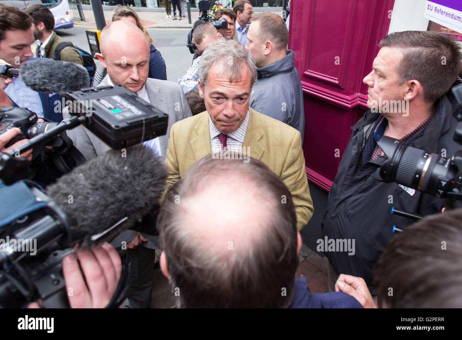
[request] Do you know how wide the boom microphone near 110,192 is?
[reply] 115 millimetres
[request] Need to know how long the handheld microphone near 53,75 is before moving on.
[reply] 158 millimetres
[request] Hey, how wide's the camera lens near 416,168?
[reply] 76 millimetres
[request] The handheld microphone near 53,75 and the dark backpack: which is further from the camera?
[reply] the dark backpack
